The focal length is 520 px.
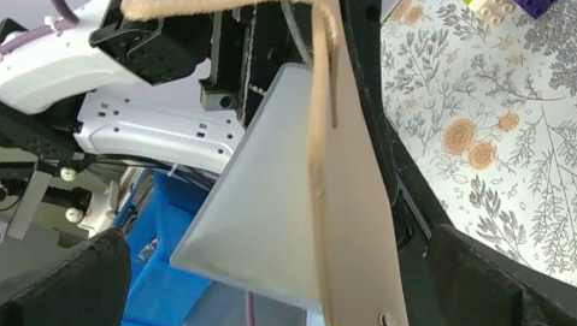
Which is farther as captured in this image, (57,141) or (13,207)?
(13,207)

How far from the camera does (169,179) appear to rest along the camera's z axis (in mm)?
949

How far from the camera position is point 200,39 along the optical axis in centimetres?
33.7

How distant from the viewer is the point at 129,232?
3.146 feet

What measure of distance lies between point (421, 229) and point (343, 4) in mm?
360

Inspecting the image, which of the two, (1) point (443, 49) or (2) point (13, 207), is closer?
(1) point (443, 49)

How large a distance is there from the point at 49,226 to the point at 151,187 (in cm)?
208.4

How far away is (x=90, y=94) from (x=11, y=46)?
0.317ft

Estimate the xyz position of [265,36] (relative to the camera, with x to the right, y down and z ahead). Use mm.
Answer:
(-10, -55, 229)

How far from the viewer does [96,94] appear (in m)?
0.535

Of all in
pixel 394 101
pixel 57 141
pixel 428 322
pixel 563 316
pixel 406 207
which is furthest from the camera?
pixel 394 101

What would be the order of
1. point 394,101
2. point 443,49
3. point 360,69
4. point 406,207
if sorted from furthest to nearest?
1. point 394,101
2. point 443,49
3. point 406,207
4. point 360,69

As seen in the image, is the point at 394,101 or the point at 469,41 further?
the point at 394,101

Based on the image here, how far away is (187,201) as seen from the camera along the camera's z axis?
93.6cm

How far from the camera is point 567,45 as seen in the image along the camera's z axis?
0.472m

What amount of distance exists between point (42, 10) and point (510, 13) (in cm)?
58.7

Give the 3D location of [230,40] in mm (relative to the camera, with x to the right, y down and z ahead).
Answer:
(-27, -58, 245)

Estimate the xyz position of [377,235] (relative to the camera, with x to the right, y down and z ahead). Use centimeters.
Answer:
(2.6, 2.1, 15.2)

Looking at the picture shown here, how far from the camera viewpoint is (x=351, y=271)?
0.458 feet

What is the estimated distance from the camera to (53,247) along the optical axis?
267.3 cm

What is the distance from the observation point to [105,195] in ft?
4.827

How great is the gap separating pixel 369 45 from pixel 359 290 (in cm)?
11.6

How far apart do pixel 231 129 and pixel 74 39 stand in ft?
0.605
